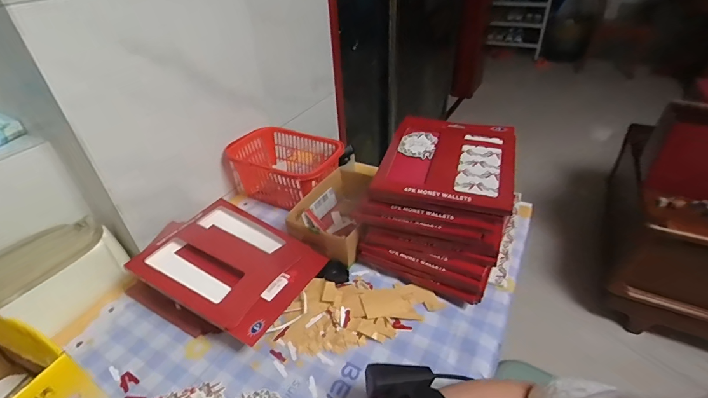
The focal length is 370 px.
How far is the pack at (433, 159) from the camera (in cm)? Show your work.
Edge pixels: (371, 182), (514, 198)
True size ≈ 23.0 cm
Size in pixels = √((514 - 371)² + (198 - 182)²) = 144 px
Depth = focal length · true size / size in pixels = 370 · 23.0 / 144 = 59.1 cm
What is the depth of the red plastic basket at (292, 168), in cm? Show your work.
Edge pixels: (224, 149), (331, 173)
True size ≈ 23.1 cm
Size in pixels = √((331 - 224)² + (173 - 149)²) = 110 px
Depth = focal length · true size / size in pixels = 370 · 23.1 / 110 = 77.7 cm
